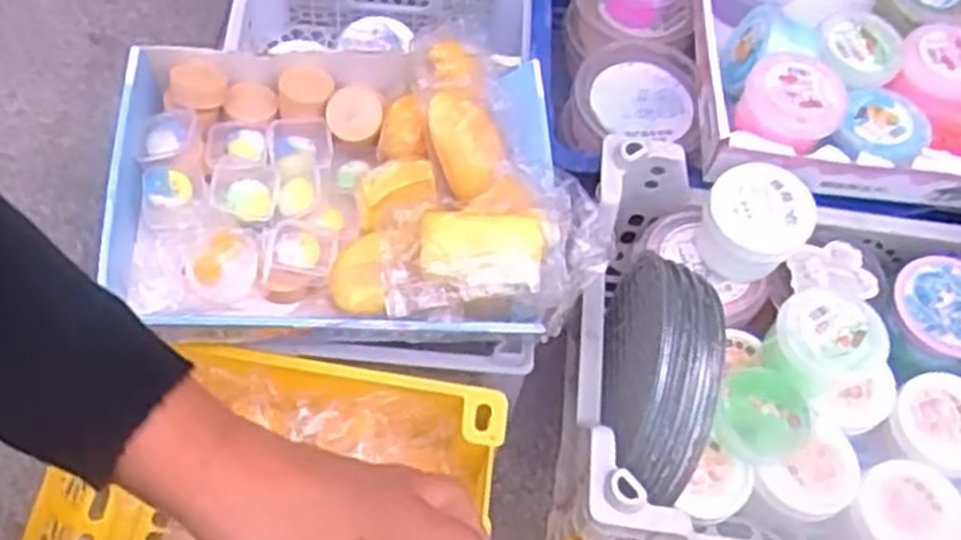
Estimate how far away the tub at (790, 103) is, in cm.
64.5
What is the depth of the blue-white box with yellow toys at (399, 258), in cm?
63.4
